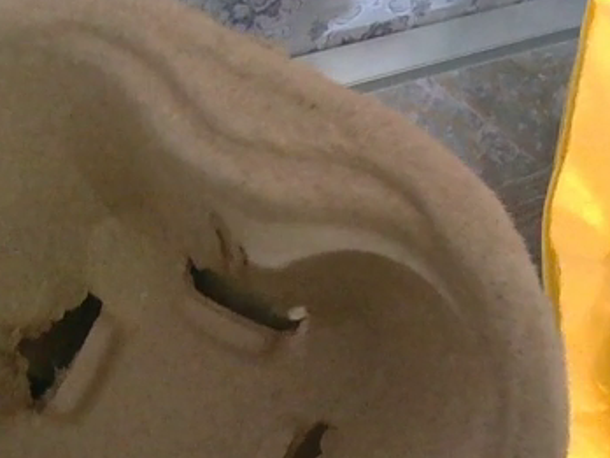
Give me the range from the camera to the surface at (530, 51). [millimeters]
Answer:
324 mm
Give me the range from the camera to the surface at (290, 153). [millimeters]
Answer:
80 mm
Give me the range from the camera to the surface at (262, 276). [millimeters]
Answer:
96 mm
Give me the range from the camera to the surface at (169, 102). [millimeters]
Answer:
84 mm
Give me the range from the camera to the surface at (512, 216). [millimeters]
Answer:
282 mm
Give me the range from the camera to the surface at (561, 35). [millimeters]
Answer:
339 mm
